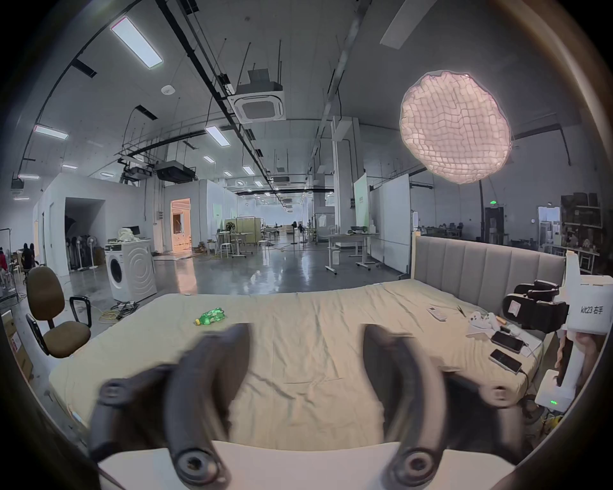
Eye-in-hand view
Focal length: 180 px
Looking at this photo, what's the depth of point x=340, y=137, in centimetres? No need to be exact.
464 cm

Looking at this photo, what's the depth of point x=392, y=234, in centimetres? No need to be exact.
337 cm

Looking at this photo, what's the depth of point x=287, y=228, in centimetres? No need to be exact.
772 cm

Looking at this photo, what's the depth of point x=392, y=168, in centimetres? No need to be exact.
782 cm

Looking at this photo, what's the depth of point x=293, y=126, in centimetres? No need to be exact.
643 cm

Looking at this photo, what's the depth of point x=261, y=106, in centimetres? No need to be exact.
274 cm

